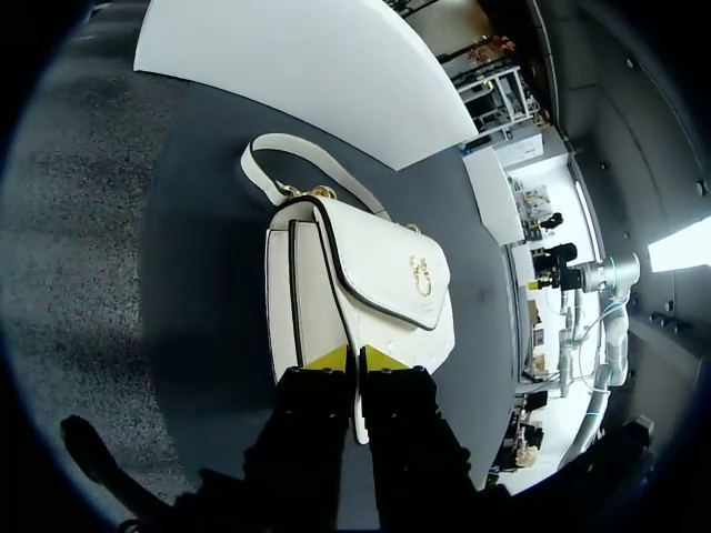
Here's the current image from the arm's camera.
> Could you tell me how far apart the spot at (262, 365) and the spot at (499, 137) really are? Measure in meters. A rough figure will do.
4.82 m
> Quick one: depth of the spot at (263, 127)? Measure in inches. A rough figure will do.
7 in
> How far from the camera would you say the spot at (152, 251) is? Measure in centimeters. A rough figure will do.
11 cm
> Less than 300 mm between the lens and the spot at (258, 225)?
yes
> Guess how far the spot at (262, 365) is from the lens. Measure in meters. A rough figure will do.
0.15 m
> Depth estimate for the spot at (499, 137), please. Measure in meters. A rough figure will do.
3.28 m
